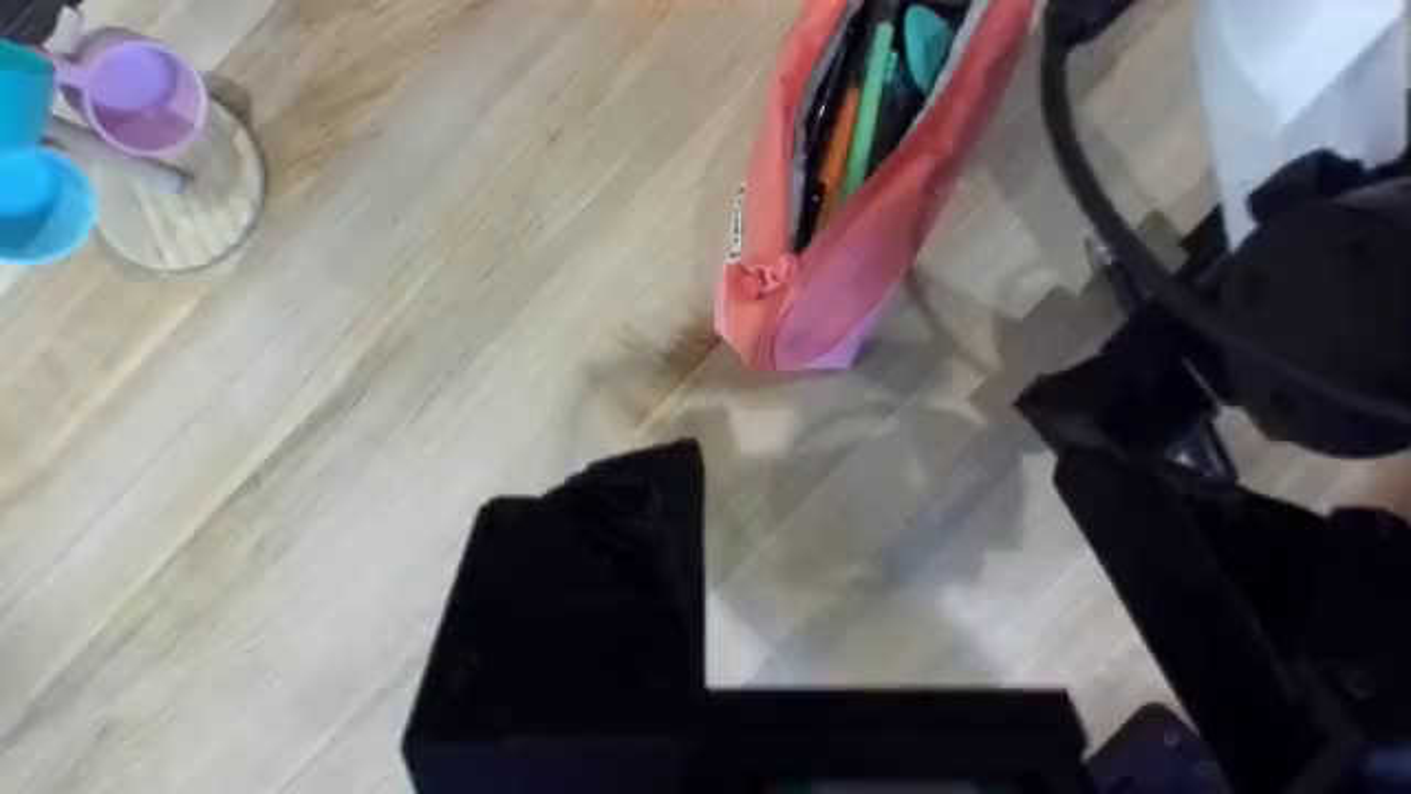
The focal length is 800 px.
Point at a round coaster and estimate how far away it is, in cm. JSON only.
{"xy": [184, 230], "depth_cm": 45.1}
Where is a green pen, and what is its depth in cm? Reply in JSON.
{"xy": [874, 76], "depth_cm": 39.0}
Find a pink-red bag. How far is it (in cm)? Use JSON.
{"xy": [801, 301], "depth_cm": 35.3}
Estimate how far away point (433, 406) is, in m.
0.45
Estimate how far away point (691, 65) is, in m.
0.44
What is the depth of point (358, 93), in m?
0.45
